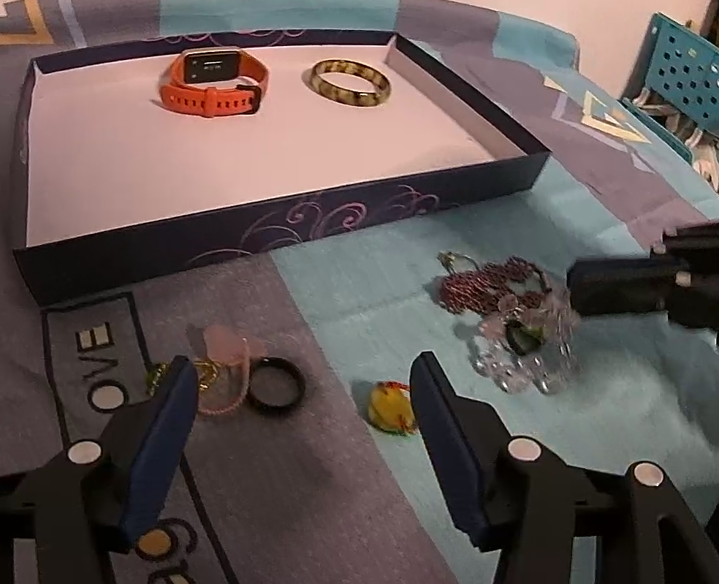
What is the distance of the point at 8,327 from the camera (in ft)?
0.440

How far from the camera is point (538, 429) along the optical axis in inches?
6.82

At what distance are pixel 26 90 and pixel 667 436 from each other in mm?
400

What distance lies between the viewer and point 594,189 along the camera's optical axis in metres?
0.317

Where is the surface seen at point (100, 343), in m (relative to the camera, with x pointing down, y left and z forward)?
(0.021, 0.095, 0.146)

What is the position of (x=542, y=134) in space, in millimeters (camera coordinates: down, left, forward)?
(-132, -164, 353)

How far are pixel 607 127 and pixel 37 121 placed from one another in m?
0.523

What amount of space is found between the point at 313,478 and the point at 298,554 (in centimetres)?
2.7

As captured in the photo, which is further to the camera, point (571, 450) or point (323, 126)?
point (323, 126)

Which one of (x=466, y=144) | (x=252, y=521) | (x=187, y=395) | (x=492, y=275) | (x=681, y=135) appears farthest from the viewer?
(x=681, y=135)

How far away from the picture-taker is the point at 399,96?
327 millimetres

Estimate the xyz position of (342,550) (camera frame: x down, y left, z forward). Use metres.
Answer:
(0.083, 0.003, 0.127)

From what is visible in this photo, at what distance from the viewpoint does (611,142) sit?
1.297ft

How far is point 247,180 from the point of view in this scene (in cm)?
22.0

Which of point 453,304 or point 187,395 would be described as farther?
point 453,304

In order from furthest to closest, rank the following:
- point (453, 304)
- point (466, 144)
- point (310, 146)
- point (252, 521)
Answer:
point (466, 144) → point (310, 146) → point (453, 304) → point (252, 521)

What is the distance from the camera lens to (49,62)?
0.213 m

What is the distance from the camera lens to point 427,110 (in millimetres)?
322

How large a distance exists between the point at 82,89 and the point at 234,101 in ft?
0.363

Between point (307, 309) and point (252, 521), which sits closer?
point (252, 521)

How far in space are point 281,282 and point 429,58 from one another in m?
0.250

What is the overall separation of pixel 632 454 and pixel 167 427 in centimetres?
19.7

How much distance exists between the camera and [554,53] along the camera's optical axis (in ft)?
1.890
